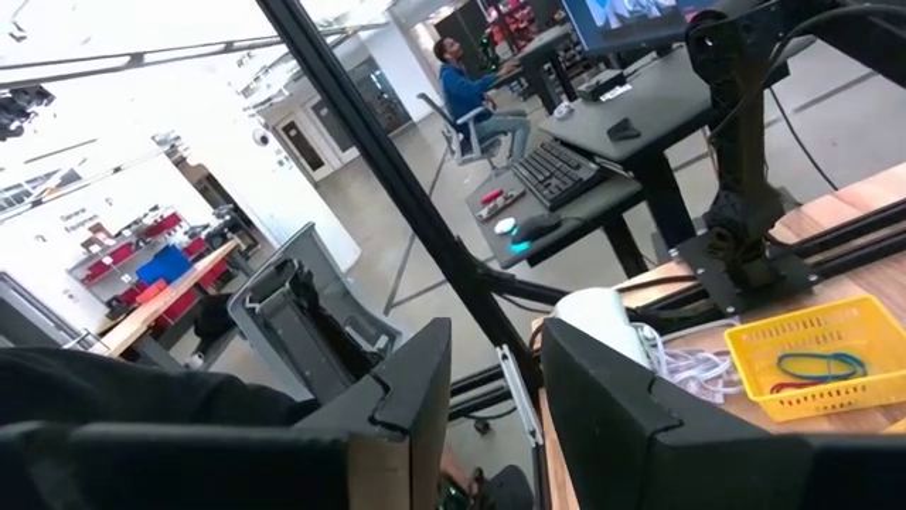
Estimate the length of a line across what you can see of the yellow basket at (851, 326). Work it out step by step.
True size ≈ 12.0 cm
Edges: (810, 308), (830, 412)
Apparent size = √((830 - 810)² + (412 - 308)²) = 106 px
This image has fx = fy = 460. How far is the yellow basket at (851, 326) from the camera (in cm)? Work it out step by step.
Depth = focal length · true size / apparent size = 460 · 12.0 / 106 = 52.1 cm
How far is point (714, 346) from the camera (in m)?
0.625
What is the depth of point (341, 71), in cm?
55.1
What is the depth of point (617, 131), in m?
1.038
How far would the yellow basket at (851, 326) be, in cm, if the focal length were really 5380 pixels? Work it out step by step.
Depth = focal length · true size / apparent size = 5380 · 12.0 / 106 = 609.1 cm
